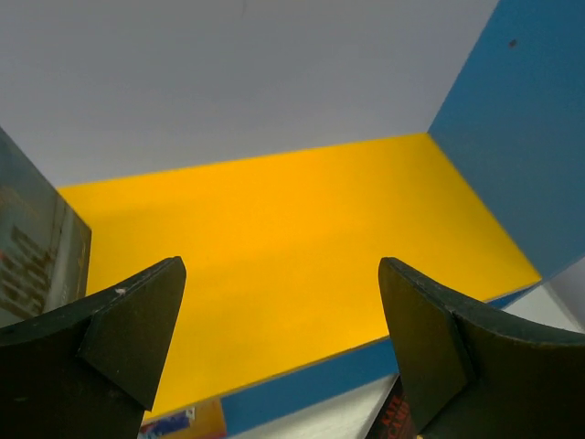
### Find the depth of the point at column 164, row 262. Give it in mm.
132 millimeters

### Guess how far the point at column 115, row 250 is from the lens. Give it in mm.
274 millimeters

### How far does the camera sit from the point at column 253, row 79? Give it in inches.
19.7 inches

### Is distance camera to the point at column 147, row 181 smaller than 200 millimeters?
no

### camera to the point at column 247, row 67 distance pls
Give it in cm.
48.2 centimeters

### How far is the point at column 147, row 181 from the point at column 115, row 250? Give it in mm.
72 millimeters

